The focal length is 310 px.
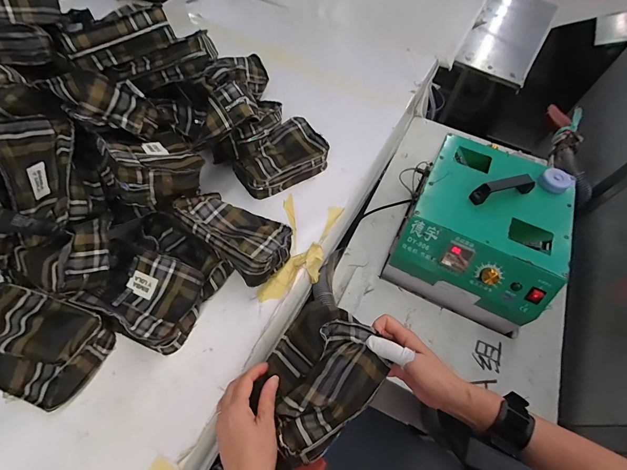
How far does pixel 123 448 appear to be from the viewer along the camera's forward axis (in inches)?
17.24

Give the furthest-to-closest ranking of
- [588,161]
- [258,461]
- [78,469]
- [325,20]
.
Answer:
[325,20] > [588,161] > [78,469] > [258,461]

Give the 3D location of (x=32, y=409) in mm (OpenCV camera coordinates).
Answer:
(-406, 253, 449)

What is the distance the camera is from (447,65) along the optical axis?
111.6 centimetres

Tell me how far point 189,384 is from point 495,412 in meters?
0.425

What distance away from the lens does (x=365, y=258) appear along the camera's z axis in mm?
778

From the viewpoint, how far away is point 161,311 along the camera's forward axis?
0.484 metres

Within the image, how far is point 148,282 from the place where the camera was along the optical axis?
1.668ft

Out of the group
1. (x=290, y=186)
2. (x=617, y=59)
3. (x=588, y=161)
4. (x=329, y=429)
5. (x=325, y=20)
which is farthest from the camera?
(x=617, y=59)

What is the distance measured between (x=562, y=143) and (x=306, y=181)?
920 mm

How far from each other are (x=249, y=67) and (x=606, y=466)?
96.0cm

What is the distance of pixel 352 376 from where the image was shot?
15.78 inches

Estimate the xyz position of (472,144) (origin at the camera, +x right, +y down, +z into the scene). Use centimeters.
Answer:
(39.7, -22.5, 77.5)

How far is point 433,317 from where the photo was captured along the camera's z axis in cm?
70.7

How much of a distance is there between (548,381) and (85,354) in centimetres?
85.6

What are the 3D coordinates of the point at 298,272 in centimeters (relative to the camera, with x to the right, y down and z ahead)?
(-2.8, 7.1, 58.7)

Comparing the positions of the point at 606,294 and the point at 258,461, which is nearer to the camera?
the point at 258,461

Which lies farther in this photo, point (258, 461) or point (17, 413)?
point (17, 413)

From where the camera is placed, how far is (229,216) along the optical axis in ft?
1.795

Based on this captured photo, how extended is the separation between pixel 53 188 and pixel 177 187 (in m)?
0.185

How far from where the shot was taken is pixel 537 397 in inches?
24.63

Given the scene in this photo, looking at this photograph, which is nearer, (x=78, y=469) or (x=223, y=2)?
(x=78, y=469)

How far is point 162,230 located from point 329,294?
0.358 meters
